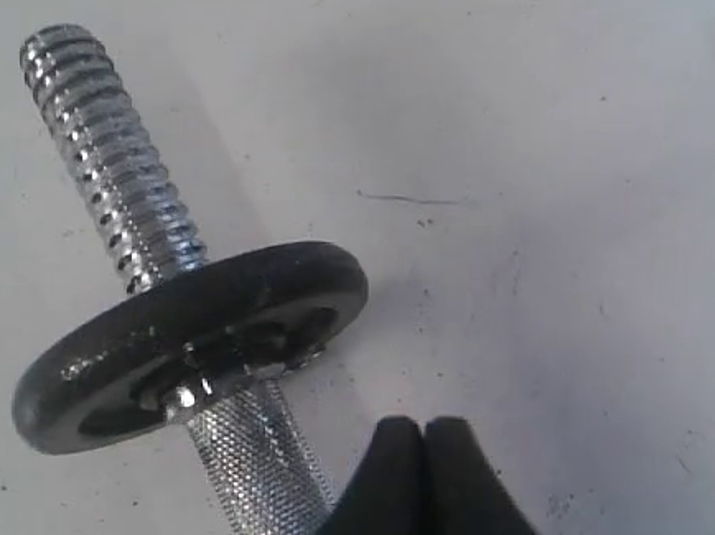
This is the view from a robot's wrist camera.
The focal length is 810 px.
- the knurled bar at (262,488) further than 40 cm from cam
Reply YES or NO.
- NO
